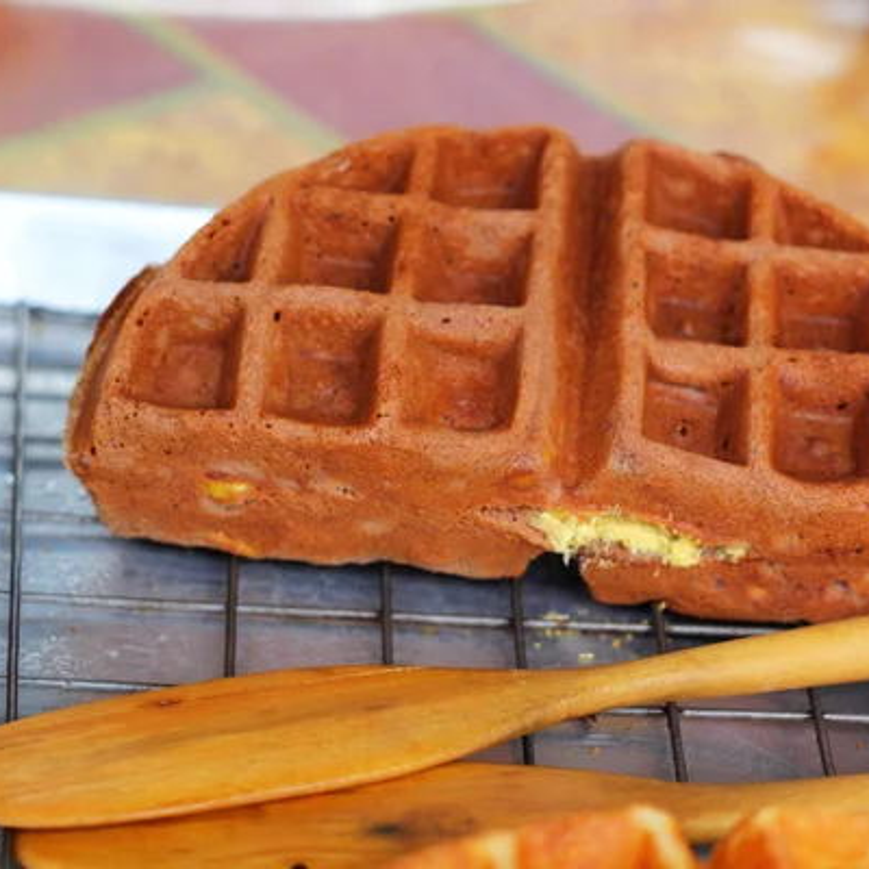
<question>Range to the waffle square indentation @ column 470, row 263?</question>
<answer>0.449 m</answer>
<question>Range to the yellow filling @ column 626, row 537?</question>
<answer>0.425 m</answer>
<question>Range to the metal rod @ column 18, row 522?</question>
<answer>0.430 m</answer>
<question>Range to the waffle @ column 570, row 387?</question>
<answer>0.432 m</answer>
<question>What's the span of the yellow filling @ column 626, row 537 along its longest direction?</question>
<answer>0.038 m</answer>
